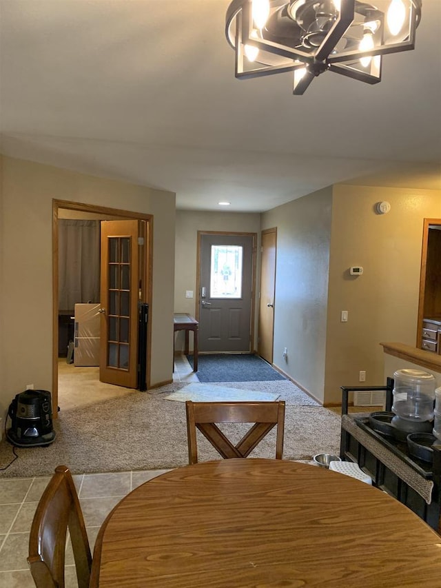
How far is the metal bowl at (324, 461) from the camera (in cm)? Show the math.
Edges: (314, 455), (339, 460)
Actual span ≈ 17.4 cm
Span in the image = √((339 − 314)² + (460 − 455)²) = 25 px
Focal length ≈ 420 px
Distance = focal length × actual span / span in the image = 420 × 17.4 / 25 = 292.3 cm
